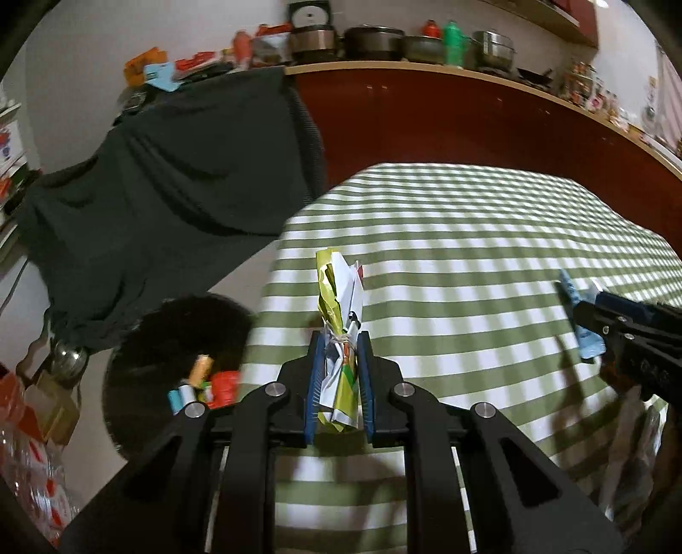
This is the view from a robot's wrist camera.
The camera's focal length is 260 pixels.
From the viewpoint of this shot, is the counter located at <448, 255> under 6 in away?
No.
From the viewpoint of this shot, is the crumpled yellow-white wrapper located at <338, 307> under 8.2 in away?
Yes.
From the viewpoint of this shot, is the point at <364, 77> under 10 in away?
No.
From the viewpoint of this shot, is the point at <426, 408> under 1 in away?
No.
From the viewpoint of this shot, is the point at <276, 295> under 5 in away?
No.
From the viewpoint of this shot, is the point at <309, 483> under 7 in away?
Yes.
